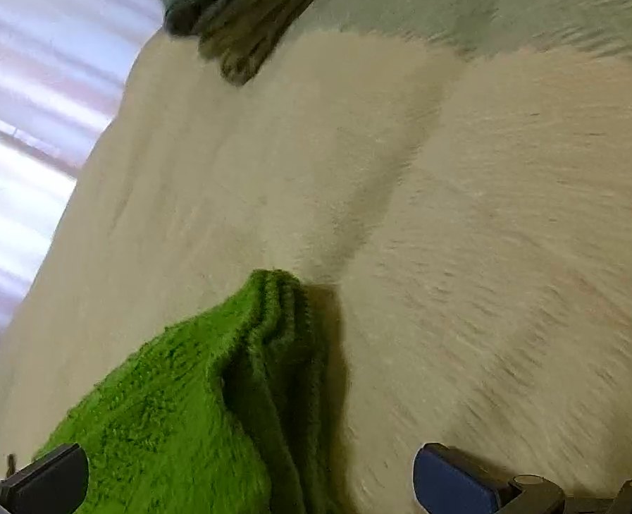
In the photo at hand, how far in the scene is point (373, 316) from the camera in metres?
0.206

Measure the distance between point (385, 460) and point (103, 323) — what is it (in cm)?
43.6

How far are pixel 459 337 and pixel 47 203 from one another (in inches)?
74.33

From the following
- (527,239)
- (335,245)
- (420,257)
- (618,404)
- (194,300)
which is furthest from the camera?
(194,300)

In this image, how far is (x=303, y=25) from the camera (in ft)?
1.378

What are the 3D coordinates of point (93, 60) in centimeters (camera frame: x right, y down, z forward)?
(-73.6, -69.6, 161.3)

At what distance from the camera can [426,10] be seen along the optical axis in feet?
0.863

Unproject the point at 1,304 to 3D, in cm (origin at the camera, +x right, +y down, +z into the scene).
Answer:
(-122.9, 16.2, 180.8)

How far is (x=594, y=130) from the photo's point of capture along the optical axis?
0.150 m

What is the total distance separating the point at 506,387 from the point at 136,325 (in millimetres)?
358

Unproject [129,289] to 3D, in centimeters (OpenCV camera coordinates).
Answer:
(-18.3, 3.0, 49.9)

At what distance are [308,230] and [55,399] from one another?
480 mm

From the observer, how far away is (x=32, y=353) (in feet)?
2.772

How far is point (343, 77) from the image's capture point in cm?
31.1

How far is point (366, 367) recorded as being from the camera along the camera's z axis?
0.655 feet

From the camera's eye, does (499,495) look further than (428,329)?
No

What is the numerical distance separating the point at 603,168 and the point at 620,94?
0.028m

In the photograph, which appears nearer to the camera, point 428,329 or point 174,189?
point 428,329

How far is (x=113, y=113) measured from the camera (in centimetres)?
171.4

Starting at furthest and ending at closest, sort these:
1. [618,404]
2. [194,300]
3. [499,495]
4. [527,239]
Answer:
[194,300] → [527,239] → [618,404] → [499,495]

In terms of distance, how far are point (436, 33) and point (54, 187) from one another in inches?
70.48

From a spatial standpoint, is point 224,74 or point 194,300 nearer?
point 194,300

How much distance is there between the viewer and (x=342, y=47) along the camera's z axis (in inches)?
13.10
